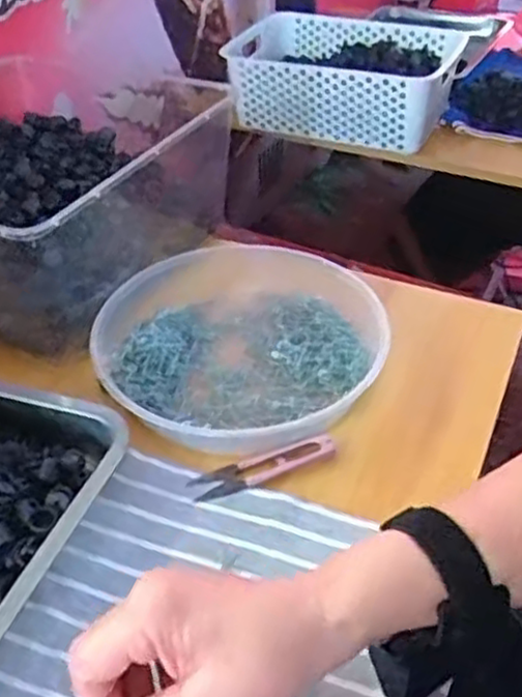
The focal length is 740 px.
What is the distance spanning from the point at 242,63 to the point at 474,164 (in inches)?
13.26

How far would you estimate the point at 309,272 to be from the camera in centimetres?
64.4

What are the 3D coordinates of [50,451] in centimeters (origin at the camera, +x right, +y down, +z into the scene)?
(-14.1, 6.8, 50.7)

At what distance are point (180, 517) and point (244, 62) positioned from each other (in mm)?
685

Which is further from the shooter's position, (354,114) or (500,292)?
(500,292)

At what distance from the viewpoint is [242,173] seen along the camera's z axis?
1531 mm

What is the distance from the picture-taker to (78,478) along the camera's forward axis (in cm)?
49.6

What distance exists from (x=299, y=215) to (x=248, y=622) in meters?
1.286

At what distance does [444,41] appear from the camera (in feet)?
3.322

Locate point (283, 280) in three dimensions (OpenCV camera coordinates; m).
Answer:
(0.020, -0.061, 0.657)

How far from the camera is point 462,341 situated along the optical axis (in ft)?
2.168

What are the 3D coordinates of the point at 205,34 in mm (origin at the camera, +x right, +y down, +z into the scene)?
(-86, -484, 1109)

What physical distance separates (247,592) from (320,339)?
0.298m

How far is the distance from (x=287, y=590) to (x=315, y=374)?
0.253 meters

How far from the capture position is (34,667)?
0.422 meters

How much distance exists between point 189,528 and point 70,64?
0.625 metres

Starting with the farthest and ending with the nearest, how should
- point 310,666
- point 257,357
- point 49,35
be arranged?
1. point 49,35
2. point 257,357
3. point 310,666

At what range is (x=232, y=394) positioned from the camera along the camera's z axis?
572 millimetres

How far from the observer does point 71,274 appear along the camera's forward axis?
2.179ft

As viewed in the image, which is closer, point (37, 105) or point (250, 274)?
point (250, 274)

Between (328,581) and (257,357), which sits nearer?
(328,581)

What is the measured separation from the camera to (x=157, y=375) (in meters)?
0.574

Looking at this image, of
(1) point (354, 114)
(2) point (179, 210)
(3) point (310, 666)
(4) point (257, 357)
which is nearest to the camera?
(3) point (310, 666)
